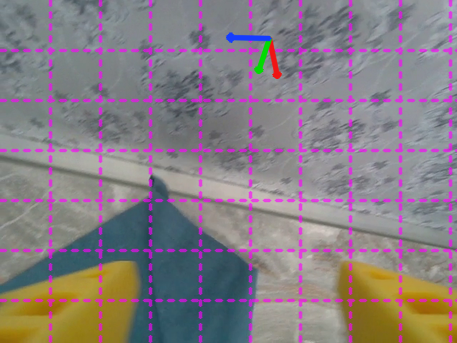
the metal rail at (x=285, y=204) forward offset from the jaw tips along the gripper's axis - 17.9 cm
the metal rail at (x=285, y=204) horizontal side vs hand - right
